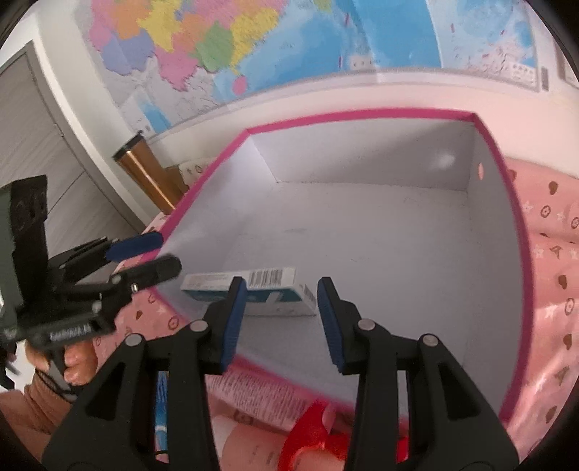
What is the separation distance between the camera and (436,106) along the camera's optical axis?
175 millimetres

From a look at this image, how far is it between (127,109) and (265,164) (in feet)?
1.70

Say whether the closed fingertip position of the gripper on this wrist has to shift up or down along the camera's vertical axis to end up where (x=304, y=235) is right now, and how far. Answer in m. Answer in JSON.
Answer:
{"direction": "up", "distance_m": 0.027}

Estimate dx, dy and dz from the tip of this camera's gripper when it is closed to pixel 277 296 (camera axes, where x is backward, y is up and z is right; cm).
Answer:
(-3.8, -1.7, -0.4)

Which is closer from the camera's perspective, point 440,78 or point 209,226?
point 440,78

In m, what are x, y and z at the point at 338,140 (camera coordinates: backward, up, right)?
(-0.241, 0.102, 0.067)

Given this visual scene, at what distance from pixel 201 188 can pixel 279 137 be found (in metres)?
0.12

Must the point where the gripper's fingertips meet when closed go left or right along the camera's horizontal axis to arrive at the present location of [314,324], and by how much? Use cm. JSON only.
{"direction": "right", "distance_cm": 2.9}

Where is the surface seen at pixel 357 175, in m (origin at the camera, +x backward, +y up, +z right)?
(-0.272, 0.067, 0.099)

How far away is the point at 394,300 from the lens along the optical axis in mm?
171

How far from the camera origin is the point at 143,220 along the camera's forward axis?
128.9cm

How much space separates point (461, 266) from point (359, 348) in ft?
0.55

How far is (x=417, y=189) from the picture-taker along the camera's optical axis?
236mm

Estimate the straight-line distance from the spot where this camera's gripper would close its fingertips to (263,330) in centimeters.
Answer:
10.2

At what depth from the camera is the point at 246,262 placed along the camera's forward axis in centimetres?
27.6

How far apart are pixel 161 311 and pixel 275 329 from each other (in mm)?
185

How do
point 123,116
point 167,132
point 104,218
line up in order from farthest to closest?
point 104,218, point 123,116, point 167,132

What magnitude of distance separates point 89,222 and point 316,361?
4.769 feet

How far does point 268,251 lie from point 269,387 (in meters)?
0.16

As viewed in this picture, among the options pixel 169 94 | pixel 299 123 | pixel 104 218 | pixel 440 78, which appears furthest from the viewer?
pixel 104 218

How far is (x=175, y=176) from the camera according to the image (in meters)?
0.50

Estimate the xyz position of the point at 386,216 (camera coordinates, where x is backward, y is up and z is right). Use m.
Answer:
(-0.233, 0.012, 0.120)

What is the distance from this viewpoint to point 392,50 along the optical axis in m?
0.15

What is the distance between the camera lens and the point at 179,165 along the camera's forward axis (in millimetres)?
509

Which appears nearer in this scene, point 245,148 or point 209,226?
point 209,226

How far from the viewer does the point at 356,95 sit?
0.22m

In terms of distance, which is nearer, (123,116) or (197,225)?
(197,225)
